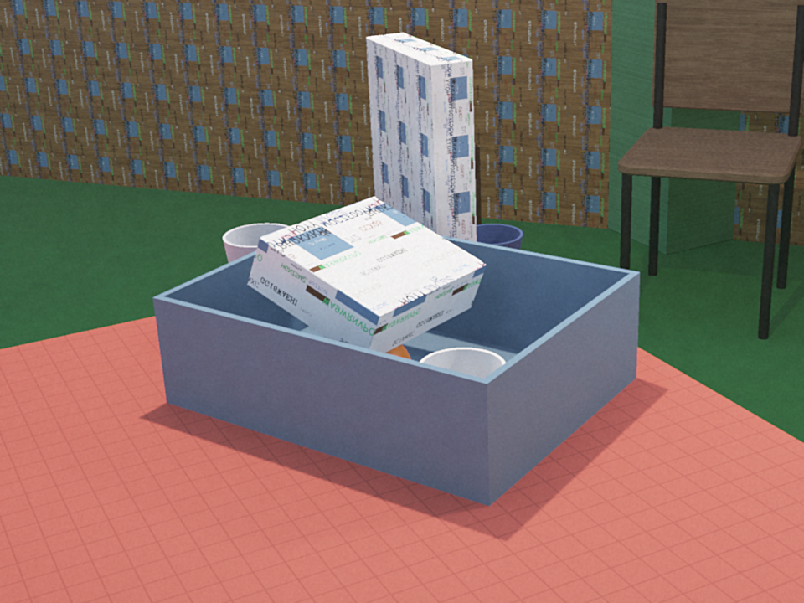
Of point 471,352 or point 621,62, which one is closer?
point 471,352

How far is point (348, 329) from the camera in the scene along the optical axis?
1.193 meters

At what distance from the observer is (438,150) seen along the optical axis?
1381 millimetres

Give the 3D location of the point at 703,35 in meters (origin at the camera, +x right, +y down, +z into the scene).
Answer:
(0.845, -0.746, 3.457)

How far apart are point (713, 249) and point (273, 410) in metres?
2.977

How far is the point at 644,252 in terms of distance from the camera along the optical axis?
396.0 centimetres

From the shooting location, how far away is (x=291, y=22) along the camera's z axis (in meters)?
4.369

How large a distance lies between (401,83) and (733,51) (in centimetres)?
225.4

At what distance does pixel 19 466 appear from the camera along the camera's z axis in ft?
3.911

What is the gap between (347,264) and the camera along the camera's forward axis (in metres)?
1.234

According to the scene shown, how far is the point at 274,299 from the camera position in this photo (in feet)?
4.068

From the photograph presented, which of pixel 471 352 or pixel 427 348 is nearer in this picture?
pixel 471 352

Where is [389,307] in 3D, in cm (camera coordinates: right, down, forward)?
(-1.2, 0.6, 118.5)

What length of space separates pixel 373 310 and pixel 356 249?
111 millimetres

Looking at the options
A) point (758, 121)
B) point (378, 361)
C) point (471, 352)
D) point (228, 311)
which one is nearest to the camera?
point (378, 361)

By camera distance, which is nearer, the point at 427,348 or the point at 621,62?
the point at 427,348

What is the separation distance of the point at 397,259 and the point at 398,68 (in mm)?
281

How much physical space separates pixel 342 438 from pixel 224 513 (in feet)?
0.450

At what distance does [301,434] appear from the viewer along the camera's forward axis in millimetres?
1199

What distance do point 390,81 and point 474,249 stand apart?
0.245m

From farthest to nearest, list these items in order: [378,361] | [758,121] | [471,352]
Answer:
1. [758,121]
2. [471,352]
3. [378,361]

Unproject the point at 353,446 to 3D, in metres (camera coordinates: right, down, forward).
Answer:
(-0.046, 0.137, 1.162)

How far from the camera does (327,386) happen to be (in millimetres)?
1155
